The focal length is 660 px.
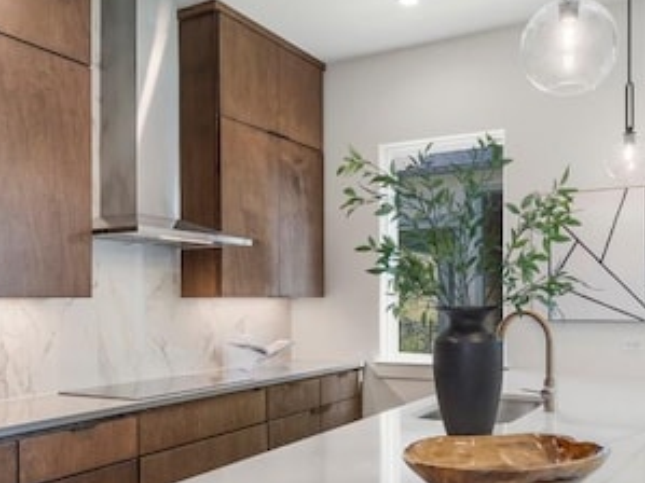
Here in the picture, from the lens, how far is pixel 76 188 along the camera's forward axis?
300 cm

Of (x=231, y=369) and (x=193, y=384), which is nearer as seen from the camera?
(x=193, y=384)

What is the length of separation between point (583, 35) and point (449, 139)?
2.44m

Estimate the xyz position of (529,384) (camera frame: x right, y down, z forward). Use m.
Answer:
(1.00, 0.69, 3.05)

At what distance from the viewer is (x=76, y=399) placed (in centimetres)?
291

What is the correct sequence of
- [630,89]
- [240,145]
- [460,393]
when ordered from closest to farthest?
[460,393] < [630,89] < [240,145]

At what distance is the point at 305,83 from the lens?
4.56 m

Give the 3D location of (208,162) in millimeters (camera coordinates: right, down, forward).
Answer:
(-620, -427, 3826)

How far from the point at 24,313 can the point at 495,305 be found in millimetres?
2246

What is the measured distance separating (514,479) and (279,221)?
3113 millimetres

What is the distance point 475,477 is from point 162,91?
284 cm

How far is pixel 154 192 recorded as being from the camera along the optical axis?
344cm

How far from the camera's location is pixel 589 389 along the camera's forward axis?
2928mm

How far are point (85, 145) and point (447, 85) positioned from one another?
2.27 metres

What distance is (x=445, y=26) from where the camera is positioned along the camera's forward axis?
159 inches

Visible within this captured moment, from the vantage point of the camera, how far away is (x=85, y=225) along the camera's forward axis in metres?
3.03

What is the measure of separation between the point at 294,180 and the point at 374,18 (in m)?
1.11

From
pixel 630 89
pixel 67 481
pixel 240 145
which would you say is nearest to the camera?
pixel 67 481

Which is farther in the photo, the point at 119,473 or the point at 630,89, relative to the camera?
the point at 630,89

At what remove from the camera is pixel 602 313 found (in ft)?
11.6

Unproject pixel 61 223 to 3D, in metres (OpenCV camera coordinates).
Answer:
(-1.08, -0.07, 2.92)

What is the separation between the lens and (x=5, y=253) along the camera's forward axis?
2.70 meters

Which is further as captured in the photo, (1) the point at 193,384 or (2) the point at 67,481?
(1) the point at 193,384
